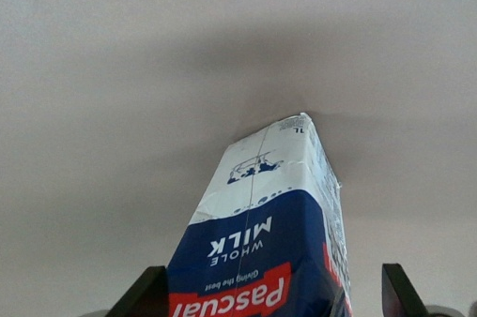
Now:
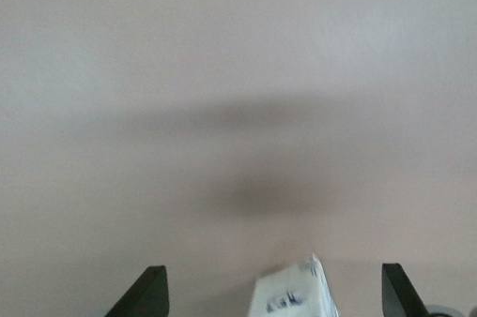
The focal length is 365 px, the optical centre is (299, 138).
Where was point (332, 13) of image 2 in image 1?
out of view
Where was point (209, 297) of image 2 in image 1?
[170, 178]
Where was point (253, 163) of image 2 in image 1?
out of view
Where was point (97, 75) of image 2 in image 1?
out of view
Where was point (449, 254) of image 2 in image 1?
out of view
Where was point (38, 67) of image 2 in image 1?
out of view
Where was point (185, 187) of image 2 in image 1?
[108, 22]
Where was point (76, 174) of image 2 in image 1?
out of view
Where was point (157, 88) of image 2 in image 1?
out of view
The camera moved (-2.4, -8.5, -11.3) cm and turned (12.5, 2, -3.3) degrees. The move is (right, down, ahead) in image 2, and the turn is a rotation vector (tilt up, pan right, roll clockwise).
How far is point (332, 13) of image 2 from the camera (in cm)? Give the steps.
In image 1: out of view, so can't triangulate
Estimated depth ≈ 34.4 cm
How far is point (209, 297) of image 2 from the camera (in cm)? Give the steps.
In image 1: (170, 178)
Lens distortion: small
With the camera's turn undone = (170, 178) rotated by (-12.5, -2, 3.3) degrees = (144, 254)
Parallax in x = 144 − 209 = -65 px
Pixels from centre = 144 − 299 = -155 px
Depth = (focal length × move right − pixels from centre × move ahead) / parallax = (365 × (-2.4) − (-155) × (-11.3)) / (-65) = (-876 − 1751.5) / (-65) = -2627.5 / (-65) = 40.4 cm
